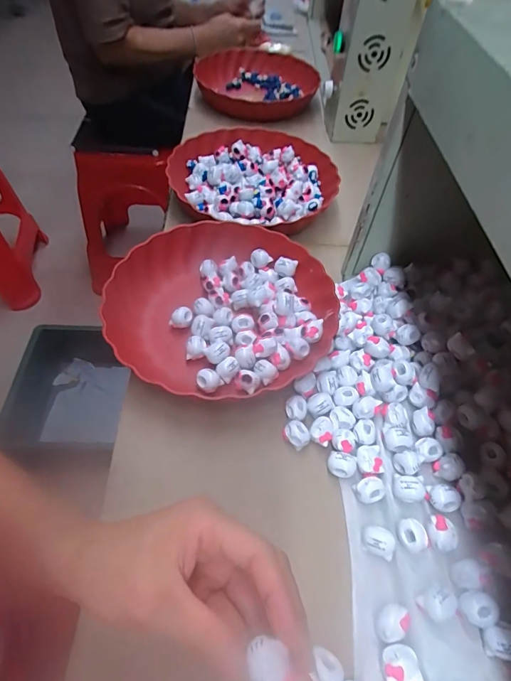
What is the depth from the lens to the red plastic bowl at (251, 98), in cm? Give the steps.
Edge pixels: (193, 70), (316, 93)
Physical size parallel to the image plane ≈ 25.4 cm
Apparent size = √((316 − 193)² + (93 − 70)²) = 125 px
Focal length ≈ 400 px
Depth = focal length × physical size ÷ apparent size = 400 × 25.4 ÷ 125 = 81.3 cm
